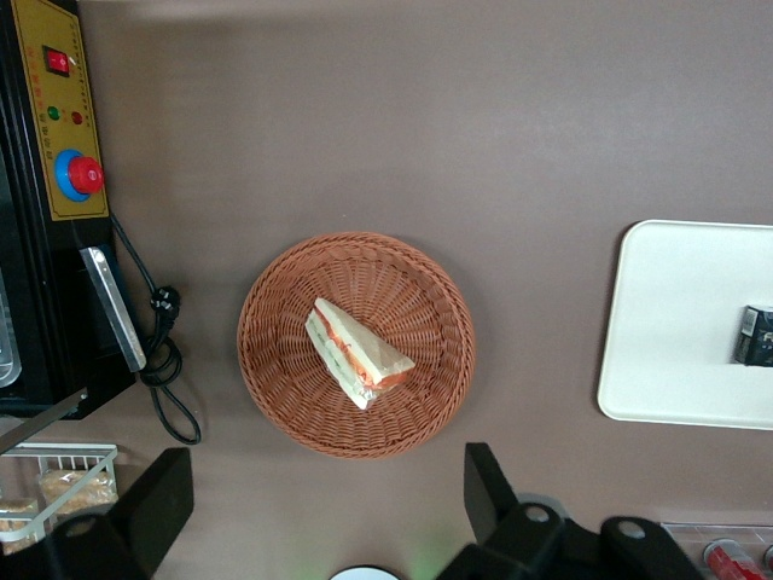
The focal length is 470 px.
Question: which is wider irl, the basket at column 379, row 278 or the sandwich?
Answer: basket

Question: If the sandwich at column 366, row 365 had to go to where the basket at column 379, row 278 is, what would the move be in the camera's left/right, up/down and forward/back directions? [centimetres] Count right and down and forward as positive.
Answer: (1.3, -9.9, 7.7)

